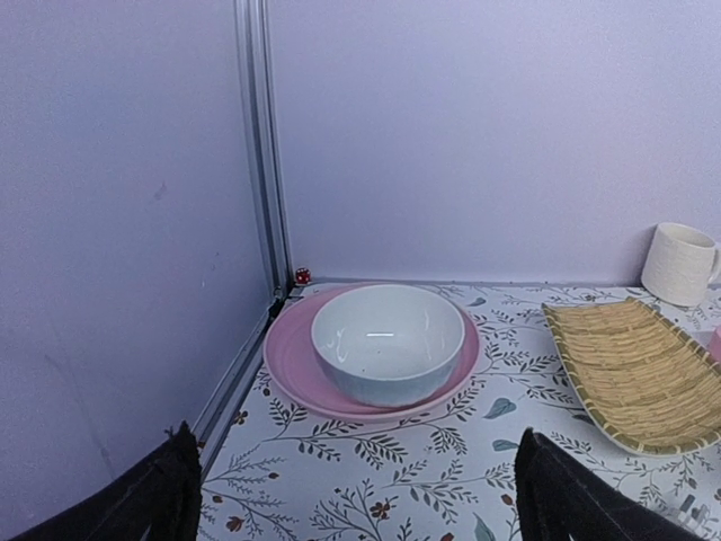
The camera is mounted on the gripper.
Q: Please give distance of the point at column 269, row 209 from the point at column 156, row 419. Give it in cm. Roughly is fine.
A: Around 30 centimeters, point to point.
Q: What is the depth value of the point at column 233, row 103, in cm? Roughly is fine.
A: 40 centimeters or so.
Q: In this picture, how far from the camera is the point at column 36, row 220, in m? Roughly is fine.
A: Maybe 0.17 meters.
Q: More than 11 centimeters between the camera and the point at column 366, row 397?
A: yes
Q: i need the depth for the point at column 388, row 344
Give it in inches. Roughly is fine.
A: It's about 13 inches away.
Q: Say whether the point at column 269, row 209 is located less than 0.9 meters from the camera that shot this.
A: yes
